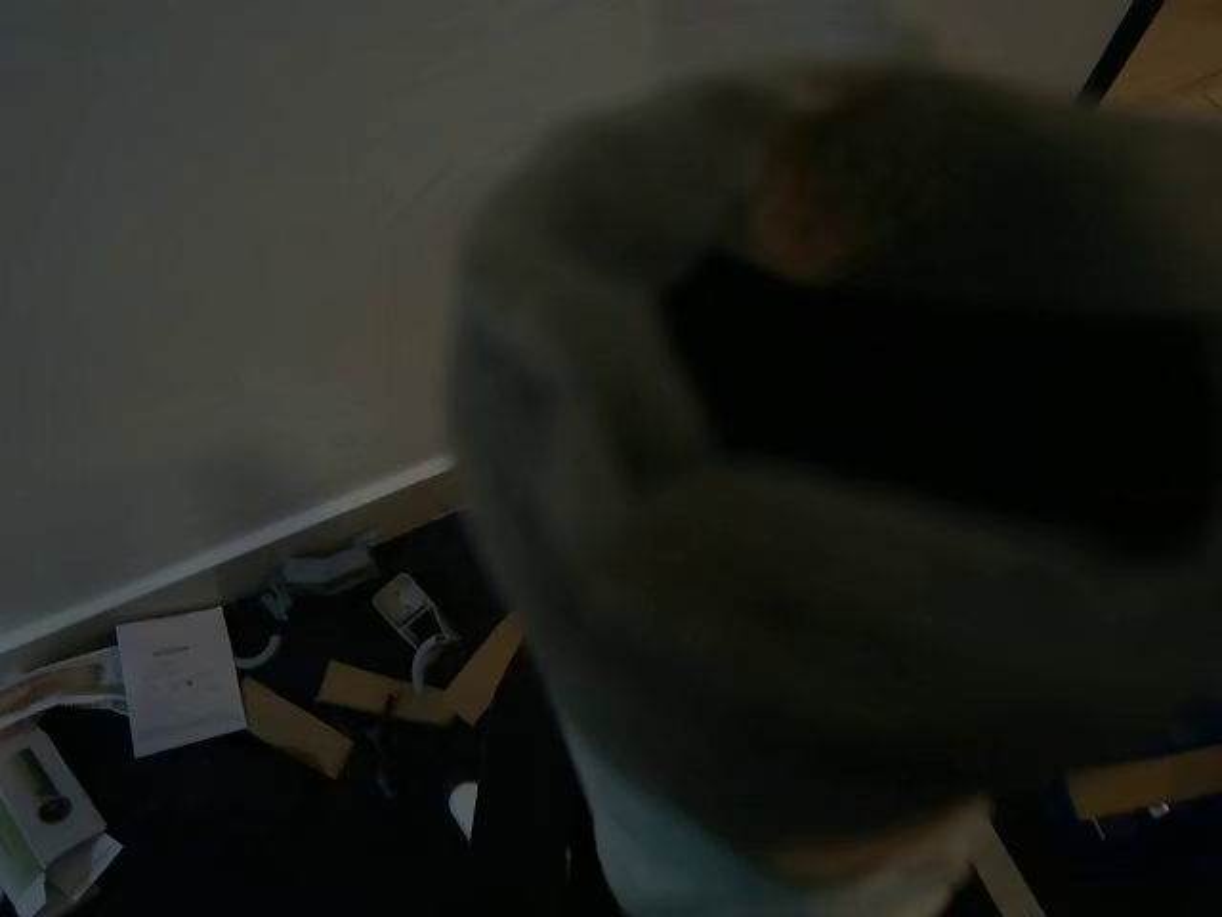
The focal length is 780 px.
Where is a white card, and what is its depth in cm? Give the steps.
Position in the image: (180, 677)
Edge pixels: (168, 617), (191, 743)
Size in pixels = √((191 - 168)² + (743 - 617)²) = 128 px
Physical size ≈ 11.5 cm
Depth = focal length × physical size / size in pixels = 780 × 11.5 / 128 = 70.1 cm
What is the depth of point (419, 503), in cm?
73.7
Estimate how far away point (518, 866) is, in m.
0.092
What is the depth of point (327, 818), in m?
0.665
